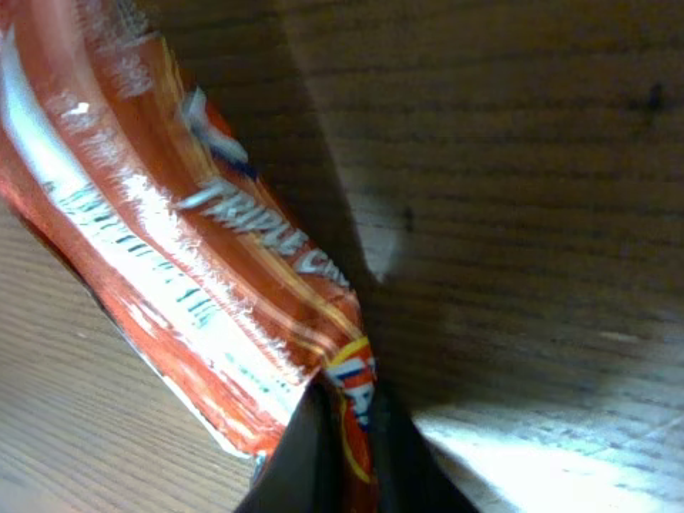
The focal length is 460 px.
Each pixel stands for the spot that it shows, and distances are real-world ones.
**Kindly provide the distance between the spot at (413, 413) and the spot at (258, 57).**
7.5 centimeters

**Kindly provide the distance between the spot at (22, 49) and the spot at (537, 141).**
8.3 centimeters

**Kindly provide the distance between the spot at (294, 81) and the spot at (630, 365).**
7.3 centimeters

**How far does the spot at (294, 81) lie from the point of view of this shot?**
8.1 centimeters

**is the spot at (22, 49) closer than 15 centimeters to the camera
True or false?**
True

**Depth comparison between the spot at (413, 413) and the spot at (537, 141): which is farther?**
The spot at (413, 413)

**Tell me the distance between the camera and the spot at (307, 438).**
7.0 centimeters

